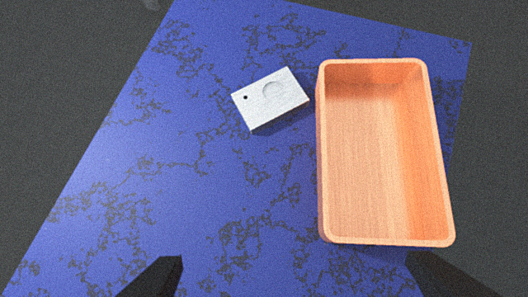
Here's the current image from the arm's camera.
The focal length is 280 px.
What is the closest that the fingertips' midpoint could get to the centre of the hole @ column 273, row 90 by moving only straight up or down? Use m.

0.218

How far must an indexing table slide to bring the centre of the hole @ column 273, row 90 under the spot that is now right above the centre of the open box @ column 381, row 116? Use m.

0.161

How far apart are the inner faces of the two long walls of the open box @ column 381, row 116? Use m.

0.126

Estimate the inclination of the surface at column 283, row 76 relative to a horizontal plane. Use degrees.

0

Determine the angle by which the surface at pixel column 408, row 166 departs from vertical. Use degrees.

90

